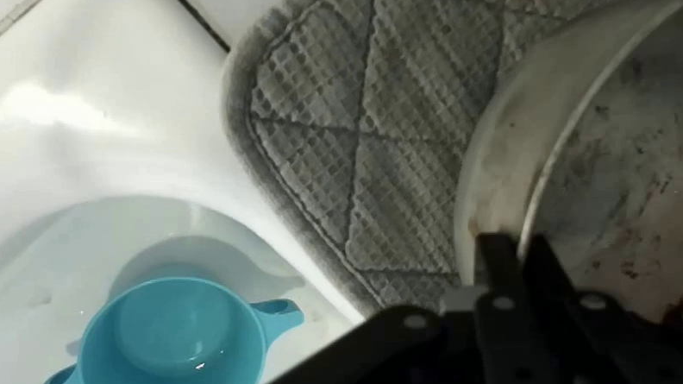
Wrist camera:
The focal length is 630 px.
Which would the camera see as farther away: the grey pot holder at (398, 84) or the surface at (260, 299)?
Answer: surface at (260, 299)
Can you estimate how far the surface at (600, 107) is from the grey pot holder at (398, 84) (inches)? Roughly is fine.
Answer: 3
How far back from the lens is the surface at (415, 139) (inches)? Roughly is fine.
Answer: 8
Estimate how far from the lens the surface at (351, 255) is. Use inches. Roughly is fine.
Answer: 8
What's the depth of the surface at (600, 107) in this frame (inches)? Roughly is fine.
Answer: 8
